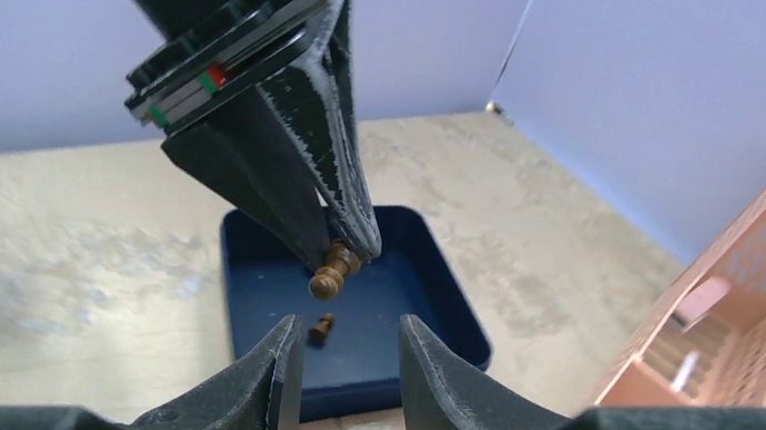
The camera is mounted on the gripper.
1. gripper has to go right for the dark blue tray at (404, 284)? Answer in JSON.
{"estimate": true}
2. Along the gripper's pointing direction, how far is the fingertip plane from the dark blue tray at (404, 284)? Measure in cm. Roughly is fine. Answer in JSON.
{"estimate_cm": 20}
